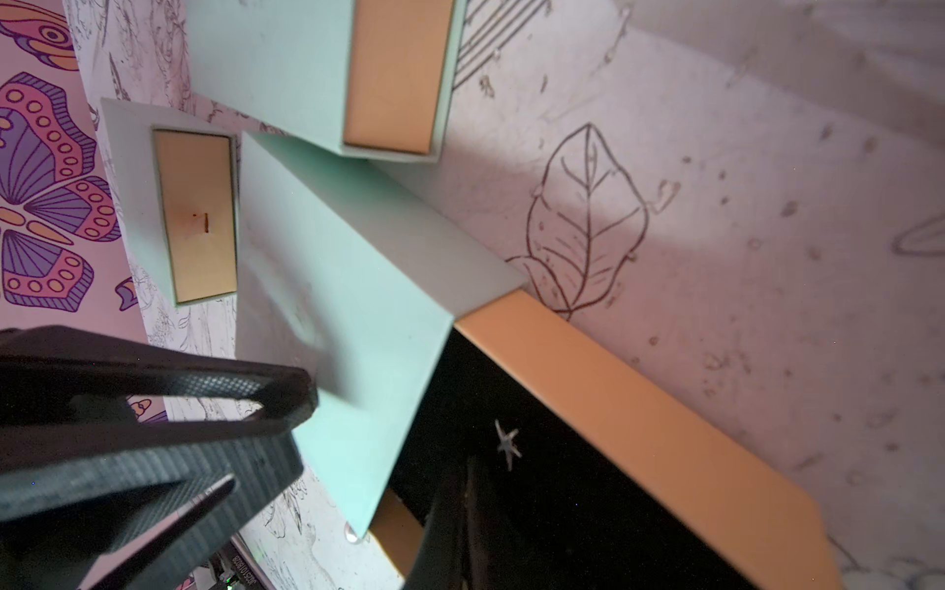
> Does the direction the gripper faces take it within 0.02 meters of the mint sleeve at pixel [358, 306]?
No
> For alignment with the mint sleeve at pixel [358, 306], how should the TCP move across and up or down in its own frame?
Left: 0.028 meters / up: 0.046 meters
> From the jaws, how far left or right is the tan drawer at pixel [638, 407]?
Right: 0.035 meters
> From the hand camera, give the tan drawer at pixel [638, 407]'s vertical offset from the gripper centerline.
Up: 0.038 meters
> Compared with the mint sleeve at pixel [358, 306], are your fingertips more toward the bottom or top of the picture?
Bottom
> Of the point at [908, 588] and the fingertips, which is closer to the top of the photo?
The fingertips
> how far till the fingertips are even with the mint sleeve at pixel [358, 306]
About 0.012 meters
